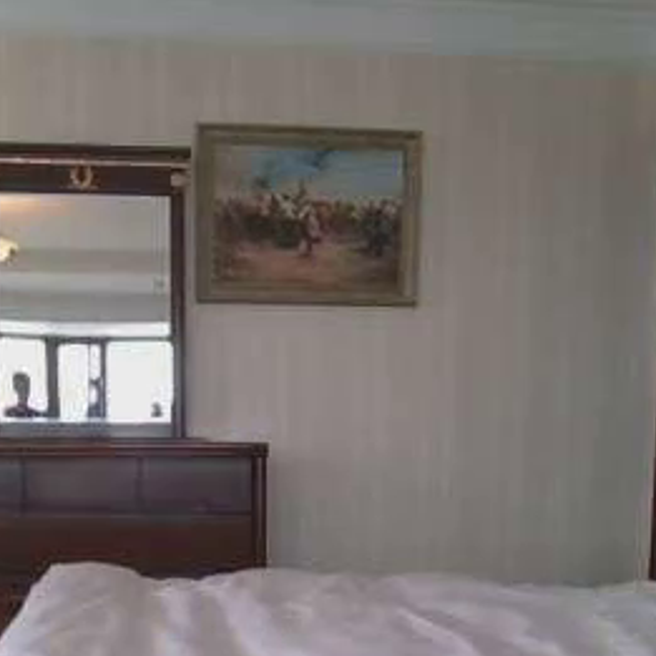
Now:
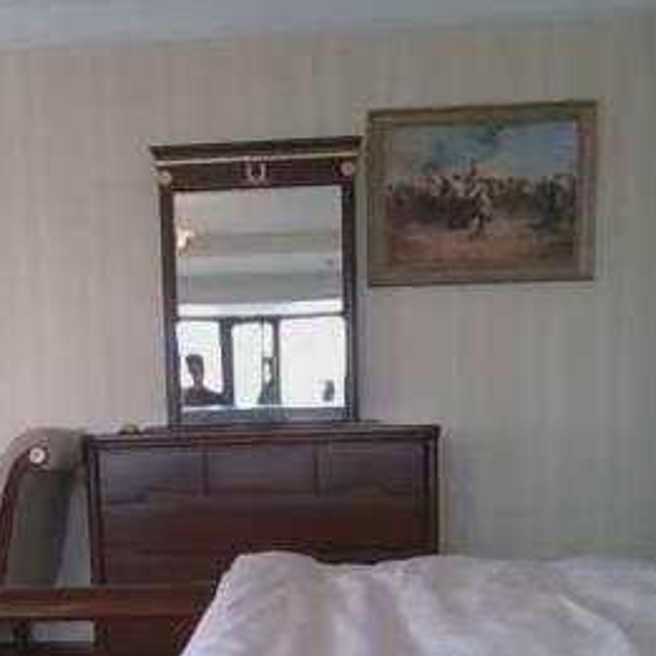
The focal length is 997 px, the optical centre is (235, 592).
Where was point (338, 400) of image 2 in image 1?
[164, 418]
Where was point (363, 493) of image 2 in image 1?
[189, 512]
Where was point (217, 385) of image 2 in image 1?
[41, 404]
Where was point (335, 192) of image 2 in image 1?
[164, 205]
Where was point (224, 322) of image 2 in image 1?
[50, 342]
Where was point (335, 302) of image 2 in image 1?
[163, 325]
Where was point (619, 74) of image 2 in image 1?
[442, 109]
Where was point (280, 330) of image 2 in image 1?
[107, 352]
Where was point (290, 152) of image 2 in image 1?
[117, 158]
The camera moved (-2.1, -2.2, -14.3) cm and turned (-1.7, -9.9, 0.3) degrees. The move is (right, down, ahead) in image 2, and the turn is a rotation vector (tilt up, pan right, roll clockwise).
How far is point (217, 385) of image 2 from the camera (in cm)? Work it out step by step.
Match in image 1: (41, 404)
Lens distortion: small
With the camera's turn undone = (41, 404) rotated by (1.7, 9.9, -0.3) degrees = (214, 377)
Parallax in y = 377 - 385 = -8 px, too small to triangulate
Depth by eye ≈ 365.6 cm
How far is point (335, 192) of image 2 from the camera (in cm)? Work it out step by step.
Match in image 1: (164, 205)
Lens distortion: small
With the camera's turn undone = (164, 205) rotated by (1.7, 9.9, -0.3) degrees = (335, 169)
Parallax in y = 169 - 192 = -23 px
Pixels from centre = 169 - 592 = -423 px
Depth = (focal length * move down - pixels from centre * move ahead) / parallax = (997 * (-2.2) - (-423) * (-14.3)) / (-23) = (-2193.4 - 6048.9) / (-23) = -8242.3 / (-23) = 358.4 cm
